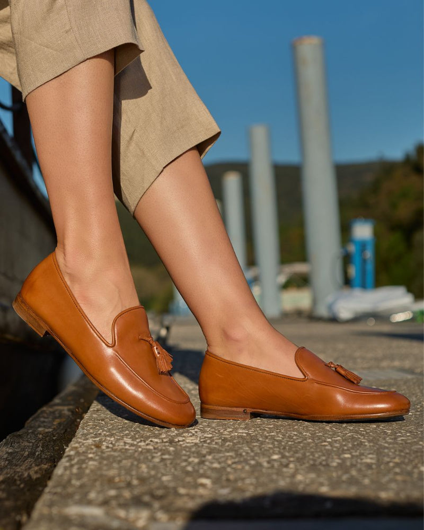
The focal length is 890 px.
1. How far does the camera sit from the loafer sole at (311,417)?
about 1063 mm
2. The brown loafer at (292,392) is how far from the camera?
about 1062 mm
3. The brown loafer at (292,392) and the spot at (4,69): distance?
about 562 mm
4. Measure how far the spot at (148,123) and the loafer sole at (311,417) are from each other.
about 427 mm
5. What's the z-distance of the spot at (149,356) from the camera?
about 1038 mm
